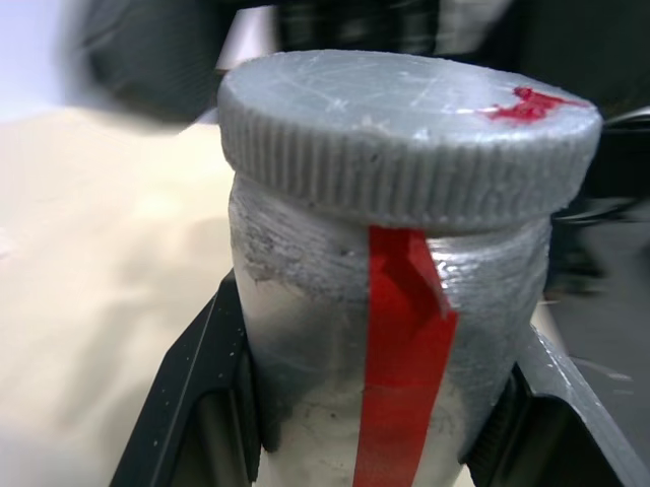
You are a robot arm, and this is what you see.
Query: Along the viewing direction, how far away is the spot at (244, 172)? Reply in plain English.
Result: Maybe 0.055 meters.
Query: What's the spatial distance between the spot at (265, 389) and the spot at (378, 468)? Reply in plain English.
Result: Estimated: 0.021 meters.
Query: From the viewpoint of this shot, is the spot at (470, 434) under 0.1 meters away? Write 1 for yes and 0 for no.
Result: 1
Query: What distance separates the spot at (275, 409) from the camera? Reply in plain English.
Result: Close to 0.063 meters.
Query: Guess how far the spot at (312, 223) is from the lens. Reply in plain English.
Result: I'd say 0.053 meters.
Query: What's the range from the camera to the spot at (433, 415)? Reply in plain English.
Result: About 0.057 meters from the camera.
